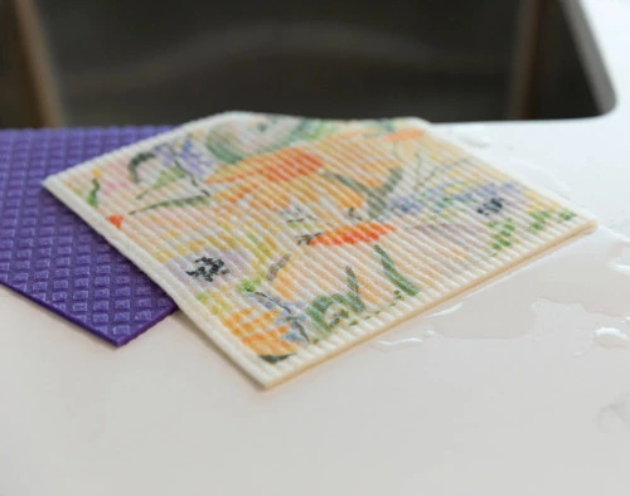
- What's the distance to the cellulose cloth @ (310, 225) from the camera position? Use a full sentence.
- The z-distance from the camera to the cellulose cloth @ (310, 225) is 25.5 inches.
